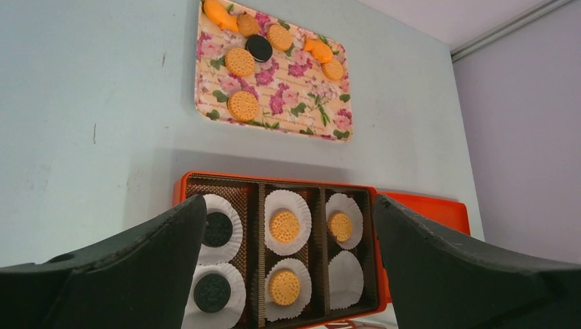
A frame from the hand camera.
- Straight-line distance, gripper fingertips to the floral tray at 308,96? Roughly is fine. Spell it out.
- forty-two centimetres
